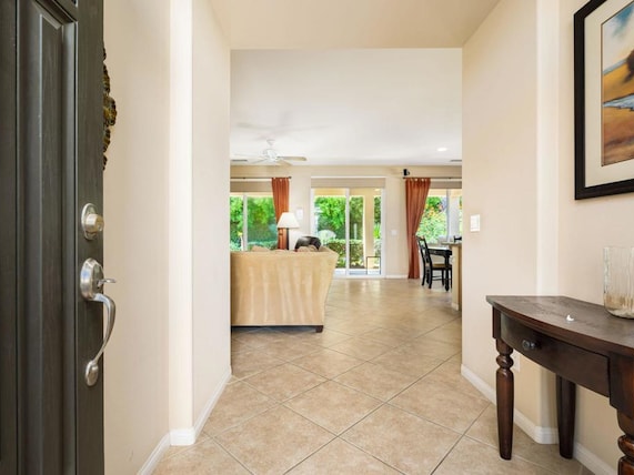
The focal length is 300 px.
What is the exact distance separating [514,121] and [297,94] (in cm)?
252

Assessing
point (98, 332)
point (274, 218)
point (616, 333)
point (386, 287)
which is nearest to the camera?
point (98, 332)

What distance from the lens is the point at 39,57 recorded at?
0.48m

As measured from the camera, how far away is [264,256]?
3044 mm

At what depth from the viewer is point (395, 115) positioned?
4.22 m

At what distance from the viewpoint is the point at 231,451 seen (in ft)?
4.67

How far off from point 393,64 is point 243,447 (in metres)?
3.29

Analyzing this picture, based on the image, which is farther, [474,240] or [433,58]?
[433,58]

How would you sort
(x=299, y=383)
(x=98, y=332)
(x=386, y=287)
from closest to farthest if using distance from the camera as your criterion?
(x=98, y=332), (x=299, y=383), (x=386, y=287)

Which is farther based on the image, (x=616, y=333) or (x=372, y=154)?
(x=372, y=154)

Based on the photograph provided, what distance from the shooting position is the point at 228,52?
215 centimetres

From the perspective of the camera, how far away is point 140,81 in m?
1.21

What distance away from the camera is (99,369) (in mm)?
622

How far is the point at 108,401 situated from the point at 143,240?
591 mm

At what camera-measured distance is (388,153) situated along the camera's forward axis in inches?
241

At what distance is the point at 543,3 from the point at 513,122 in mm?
551

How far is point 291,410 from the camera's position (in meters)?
1.76

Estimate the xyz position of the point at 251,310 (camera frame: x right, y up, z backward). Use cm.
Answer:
(-69, -77, -316)

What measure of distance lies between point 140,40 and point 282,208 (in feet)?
19.0

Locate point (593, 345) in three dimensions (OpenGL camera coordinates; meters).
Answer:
(0.79, -0.31, -0.88)

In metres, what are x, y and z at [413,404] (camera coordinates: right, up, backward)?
(0.58, -1.01, -1.84)

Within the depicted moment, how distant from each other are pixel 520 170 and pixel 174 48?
1895 mm

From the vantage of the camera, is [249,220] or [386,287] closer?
[386,287]
